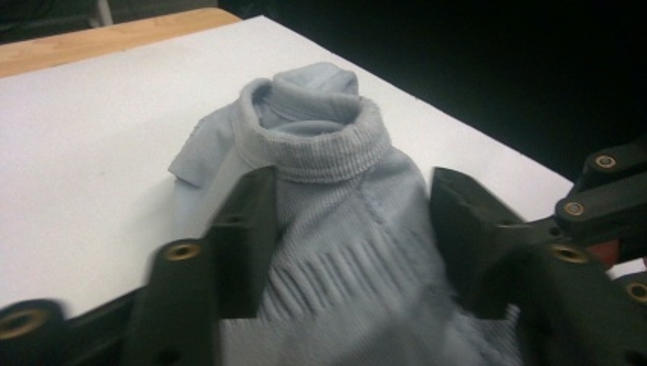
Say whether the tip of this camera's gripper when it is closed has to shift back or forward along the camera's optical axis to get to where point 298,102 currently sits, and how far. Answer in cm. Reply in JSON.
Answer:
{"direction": "forward", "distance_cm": 3.2}

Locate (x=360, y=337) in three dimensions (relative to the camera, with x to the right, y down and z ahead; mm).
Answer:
(10, 41, 87)

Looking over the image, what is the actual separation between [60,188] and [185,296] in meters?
0.219

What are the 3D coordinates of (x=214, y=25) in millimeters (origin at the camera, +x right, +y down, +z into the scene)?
(-151, -220, 457)

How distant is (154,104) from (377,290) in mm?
276

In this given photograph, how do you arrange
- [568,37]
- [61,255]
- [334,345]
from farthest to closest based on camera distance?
[568,37] → [61,255] → [334,345]

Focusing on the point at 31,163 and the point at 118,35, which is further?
the point at 118,35

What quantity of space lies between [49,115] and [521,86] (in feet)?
2.049

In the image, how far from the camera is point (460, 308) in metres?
0.087

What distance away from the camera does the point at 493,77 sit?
575 millimetres

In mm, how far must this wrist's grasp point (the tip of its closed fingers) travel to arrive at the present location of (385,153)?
19

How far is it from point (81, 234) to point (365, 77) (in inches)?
12.67

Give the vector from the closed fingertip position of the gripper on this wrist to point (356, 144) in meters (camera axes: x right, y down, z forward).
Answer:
(0.001, -0.015, -0.003)

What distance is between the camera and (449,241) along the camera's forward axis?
92 mm

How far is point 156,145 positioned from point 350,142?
20.6 cm

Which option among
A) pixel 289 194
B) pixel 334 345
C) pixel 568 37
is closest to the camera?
pixel 334 345

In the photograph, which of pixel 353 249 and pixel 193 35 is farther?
pixel 193 35

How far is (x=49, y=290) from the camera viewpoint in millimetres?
173

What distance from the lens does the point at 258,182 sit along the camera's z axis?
0.095 m

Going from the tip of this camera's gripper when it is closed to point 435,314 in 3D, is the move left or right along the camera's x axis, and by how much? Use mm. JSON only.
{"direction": "right", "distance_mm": 20}

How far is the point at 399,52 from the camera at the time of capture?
71.0cm

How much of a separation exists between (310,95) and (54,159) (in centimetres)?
20.4

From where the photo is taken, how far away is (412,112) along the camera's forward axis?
0.361 meters

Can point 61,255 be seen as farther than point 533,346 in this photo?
Yes

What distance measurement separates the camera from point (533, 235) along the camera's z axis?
73 mm

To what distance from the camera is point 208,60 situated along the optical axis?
1.179 feet

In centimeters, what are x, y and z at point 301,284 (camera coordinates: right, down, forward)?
(-0.6, 2.8, 9.3)
